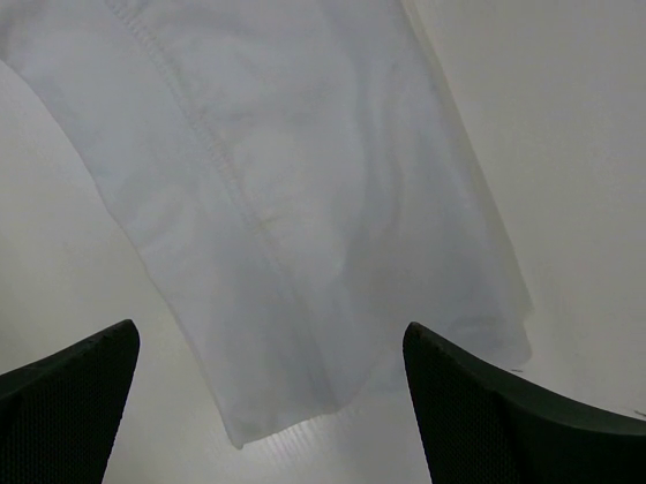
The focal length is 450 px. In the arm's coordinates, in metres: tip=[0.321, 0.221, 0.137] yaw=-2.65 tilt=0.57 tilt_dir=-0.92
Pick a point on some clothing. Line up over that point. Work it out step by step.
Clothing: pixel (288, 196)
Going straight down, the gripper lands at: (300, 243)
Offset right in the picture ~ -0.007 m
Offset up in the picture ~ 0.027 m
Picture right, in the arm's axes = (cos(yaw), sin(yaw)) = (cos(-2.65), sin(-2.65)) = (-0.882, -0.472)
Picture up, in the arm's axes = (-sin(yaw), cos(yaw)) = (0.472, -0.882)
Move = offset right * picture right + offset up * picture up = -0.007 * (-0.882, -0.472) + 0.027 * (0.472, -0.882) = (0.019, -0.021) m
Target = tip + move = (0.321, 0.221) + (0.019, -0.021) = (0.340, 0.200) m
Distance to move = sqrt(0.019**2 + (-0.021)**2) = 0.028 m
Lined up before the move (within 0.02 m)? 0.028 >= 0.02, so no
